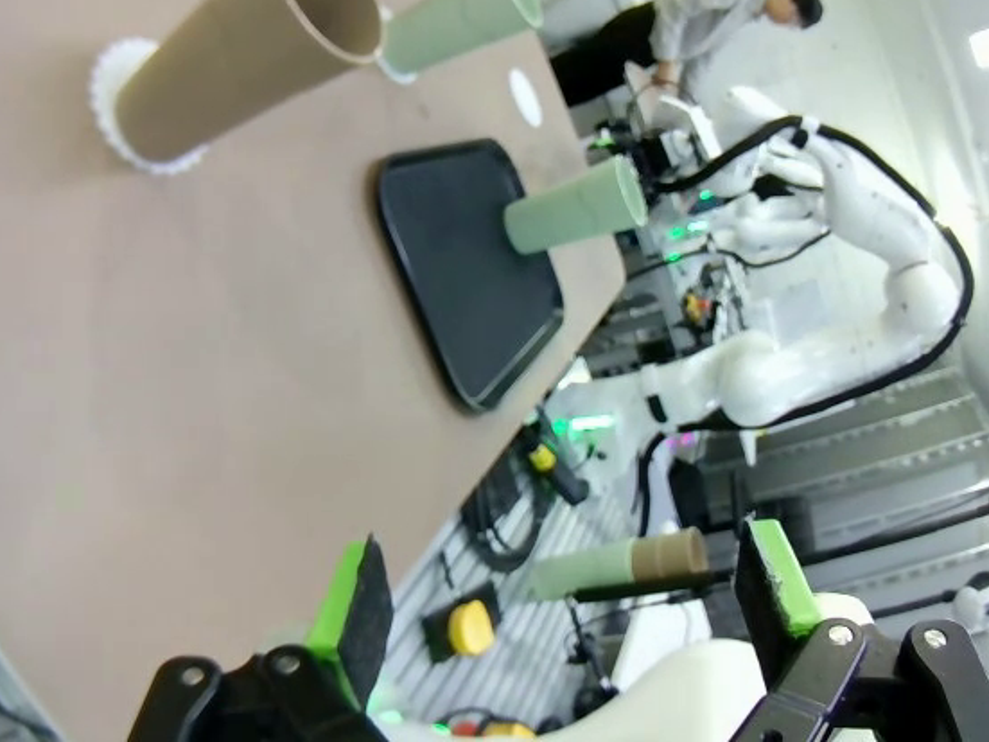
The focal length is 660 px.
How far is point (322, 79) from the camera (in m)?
0.313
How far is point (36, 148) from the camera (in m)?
0.283
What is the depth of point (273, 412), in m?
0.406
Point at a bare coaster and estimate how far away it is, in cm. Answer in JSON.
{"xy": [528, 96], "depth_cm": 103.0}
